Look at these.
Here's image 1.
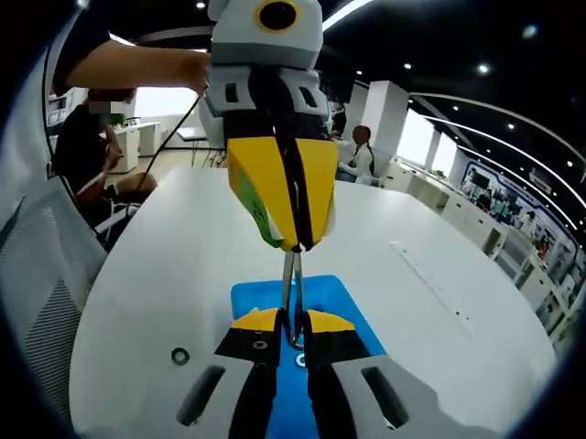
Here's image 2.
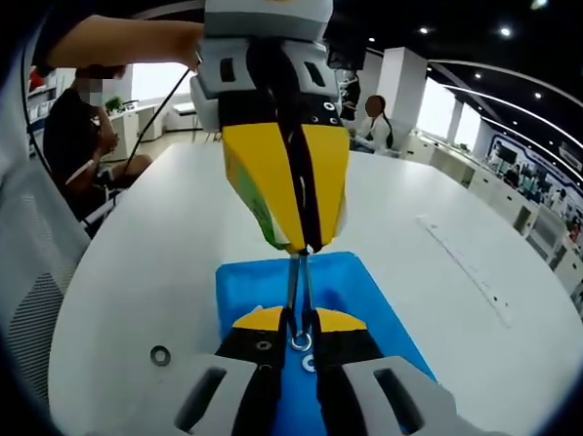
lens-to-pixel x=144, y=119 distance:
275.4 centimeters
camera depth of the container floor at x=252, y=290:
16.8 centimeters
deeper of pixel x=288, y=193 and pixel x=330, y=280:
pixel x=330, y=280
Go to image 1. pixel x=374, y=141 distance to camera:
362.0 centimeters
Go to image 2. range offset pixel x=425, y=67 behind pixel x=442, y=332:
257.8 centimeters
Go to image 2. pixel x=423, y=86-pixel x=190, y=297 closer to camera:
pixel x=190, y=297
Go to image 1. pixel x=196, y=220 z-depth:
34.2 centimeters
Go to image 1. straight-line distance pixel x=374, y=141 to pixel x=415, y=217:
364.7 centimeters
